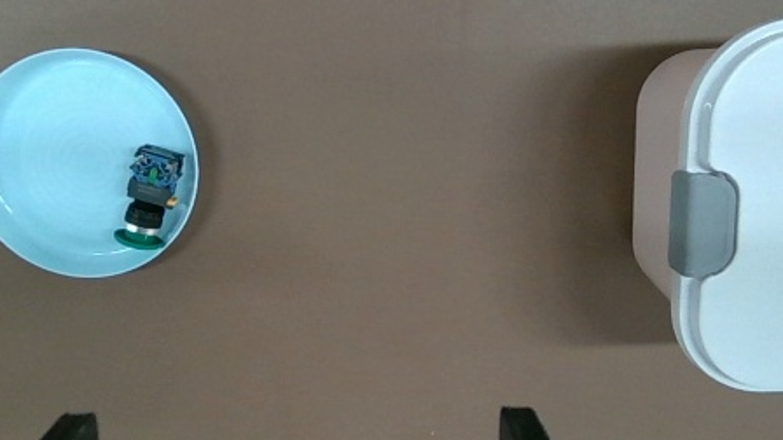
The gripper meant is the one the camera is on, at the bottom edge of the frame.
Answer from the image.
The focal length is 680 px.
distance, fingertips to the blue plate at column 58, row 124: 450mm
